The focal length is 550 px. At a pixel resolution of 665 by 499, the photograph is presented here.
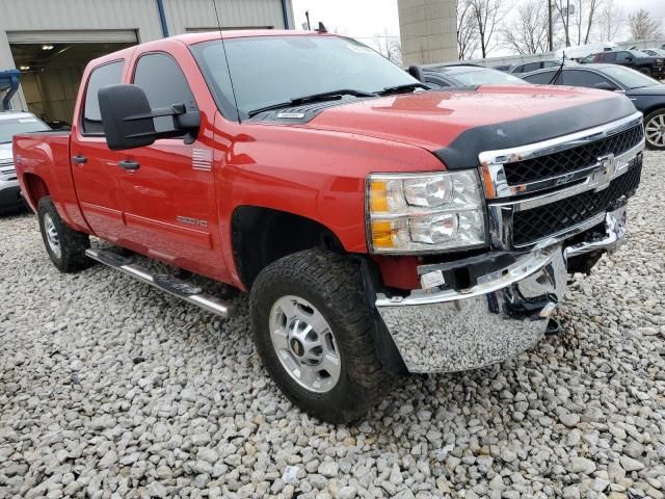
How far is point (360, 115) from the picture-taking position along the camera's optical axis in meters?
2.42

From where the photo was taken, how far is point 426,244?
6.64ft

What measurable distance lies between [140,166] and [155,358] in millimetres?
1194

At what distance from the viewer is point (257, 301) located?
8.70 feet

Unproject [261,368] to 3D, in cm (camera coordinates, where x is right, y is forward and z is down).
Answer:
(-41, 321, 69)

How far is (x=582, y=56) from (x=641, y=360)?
3093cm

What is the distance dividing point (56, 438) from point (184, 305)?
163 centimetres

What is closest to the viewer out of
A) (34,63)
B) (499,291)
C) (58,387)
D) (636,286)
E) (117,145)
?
(499,291)

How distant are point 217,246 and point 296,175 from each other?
85cm

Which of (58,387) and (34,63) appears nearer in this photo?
(58,387)

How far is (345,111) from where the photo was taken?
250 centimetres

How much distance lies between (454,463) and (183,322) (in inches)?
90.2

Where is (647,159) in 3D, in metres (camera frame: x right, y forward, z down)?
(4.68, 8.20, -1.33)

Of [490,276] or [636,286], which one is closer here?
[490,276]

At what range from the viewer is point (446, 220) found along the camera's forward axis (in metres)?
2.00

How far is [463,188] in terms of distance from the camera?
2.00 meters

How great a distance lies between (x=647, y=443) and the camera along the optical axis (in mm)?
2332

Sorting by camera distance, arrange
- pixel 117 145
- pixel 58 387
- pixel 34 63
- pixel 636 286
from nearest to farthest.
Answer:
pixel 117 145, pixel 58 387, pixel 636 286, pixel 34 63

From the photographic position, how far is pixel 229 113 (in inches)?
111

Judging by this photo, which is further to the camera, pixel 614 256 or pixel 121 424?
pixel 614 256

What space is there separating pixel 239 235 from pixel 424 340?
1.16 meters

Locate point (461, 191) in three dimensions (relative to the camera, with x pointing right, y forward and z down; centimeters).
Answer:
(47, 200, -21)

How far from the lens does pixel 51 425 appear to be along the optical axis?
2832 millimetres
